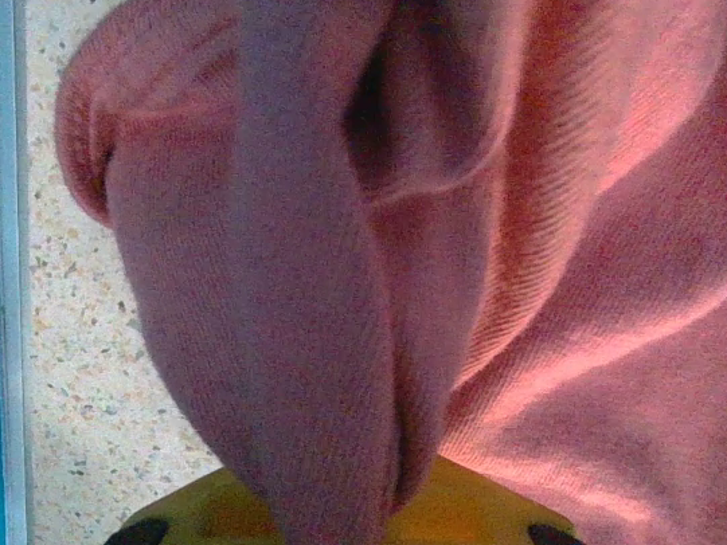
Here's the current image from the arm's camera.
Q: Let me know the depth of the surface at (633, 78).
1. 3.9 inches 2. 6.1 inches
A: 1. 3.9 inches
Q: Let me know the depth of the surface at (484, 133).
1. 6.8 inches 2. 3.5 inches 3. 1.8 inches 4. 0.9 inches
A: 2. 3.5 inches
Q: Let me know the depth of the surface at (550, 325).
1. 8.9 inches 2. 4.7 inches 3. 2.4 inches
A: 2. 4.7 inches
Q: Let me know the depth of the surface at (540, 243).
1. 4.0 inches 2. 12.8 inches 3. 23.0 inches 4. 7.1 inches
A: 1. 4.0 inches
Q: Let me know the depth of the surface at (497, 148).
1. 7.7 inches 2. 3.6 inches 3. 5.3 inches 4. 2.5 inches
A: 2. 3.6 inches
